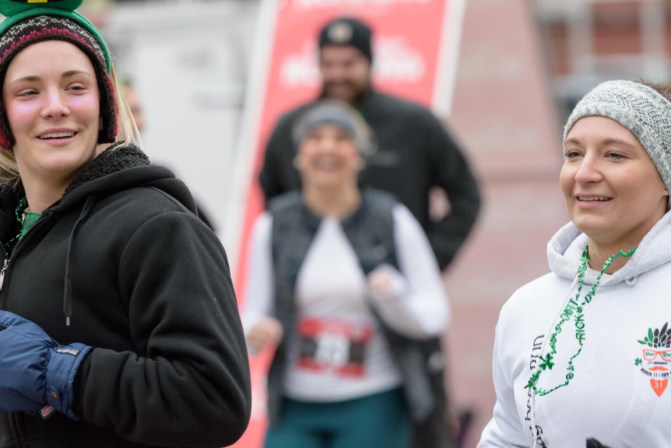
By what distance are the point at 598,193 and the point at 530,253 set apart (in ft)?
34.8

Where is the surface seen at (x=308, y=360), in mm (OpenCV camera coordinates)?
(-110, 558, 10326)

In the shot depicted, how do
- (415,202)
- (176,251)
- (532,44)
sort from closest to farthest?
1. (176,251)
2. (415,202)
3. (532,44)

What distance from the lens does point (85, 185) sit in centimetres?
501

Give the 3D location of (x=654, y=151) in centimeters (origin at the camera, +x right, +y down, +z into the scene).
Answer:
(66, -15, 521)

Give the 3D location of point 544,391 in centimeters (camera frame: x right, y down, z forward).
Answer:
(43, 34, 516)

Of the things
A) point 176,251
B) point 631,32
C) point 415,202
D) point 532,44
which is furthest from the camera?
point 631,32

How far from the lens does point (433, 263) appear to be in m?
10.9

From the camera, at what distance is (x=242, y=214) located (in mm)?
14702

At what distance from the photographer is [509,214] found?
15849 millimetres

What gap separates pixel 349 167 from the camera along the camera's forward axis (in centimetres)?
1100

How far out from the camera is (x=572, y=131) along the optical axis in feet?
17.7

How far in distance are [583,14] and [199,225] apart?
7059 centimetres

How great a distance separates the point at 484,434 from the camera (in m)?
5.72

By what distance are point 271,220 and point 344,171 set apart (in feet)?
1.25

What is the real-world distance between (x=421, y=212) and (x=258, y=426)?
58.0 inches

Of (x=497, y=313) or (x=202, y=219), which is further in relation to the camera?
(x=497, y=313)

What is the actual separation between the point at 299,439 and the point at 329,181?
1.27 metres

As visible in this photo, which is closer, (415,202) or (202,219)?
(202,219)

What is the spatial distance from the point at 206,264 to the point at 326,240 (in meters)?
5.79

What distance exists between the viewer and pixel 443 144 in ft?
40.9

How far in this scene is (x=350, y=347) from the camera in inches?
406
